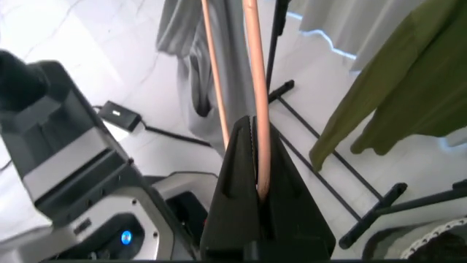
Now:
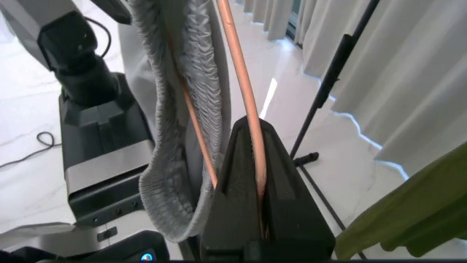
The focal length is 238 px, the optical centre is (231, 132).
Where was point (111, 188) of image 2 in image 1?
[73, 184]
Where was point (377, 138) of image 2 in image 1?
[350, 49]
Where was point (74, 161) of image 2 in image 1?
[26, 169]
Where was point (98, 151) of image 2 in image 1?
[48, 152]
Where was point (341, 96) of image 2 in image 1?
[307, 12]
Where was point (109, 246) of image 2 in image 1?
[87, 236]
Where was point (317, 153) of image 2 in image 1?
[292, 81]
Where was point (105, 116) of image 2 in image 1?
[43, 114]
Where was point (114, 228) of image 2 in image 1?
[88, 219]
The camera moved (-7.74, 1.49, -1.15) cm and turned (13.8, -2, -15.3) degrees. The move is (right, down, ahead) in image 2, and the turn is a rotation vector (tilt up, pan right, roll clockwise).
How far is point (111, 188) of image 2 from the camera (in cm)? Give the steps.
In image 1: (73, 184)
Lens distortion: small
Corrected for the turn = (73, 184) rotated by (-13.8, 2, 15.3) degrees = (59, 200)
Disparity in x = 59 − 111 = -52 px
Pixels from centre = 59 − 231 = -172 px
Depth = (focal length × move right − pixels from centre × move ahead) ÷ disparity = (238 × (-7.74) − (-172) × (-1.15)) ÷ (-52) = (-1842.12 − 197.8) ÷ (-52) = -2039.92 ÷ (-52) = 39.2 cm
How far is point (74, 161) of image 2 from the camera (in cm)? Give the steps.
In image 1: (26, 169)
Lens distortion: small
Corrected for the turn = (26, 169) rotated by (-13.8, 2, 15.3) degrees = (22, 171)
Disparity in x = 22 − 74 = -52 px
Pixels from centre = 22 − 231 = -209 px
Depth = (focal length × move right − pixels from centre × move ahead) ÷ disparity = (238 × (-7.74) − (-209) × (-1.15)) ÷ (-52) = (-1842.12 − 240.35) ÷ (-52) = -2082.47 ÷ (-52) = 40.0 cm
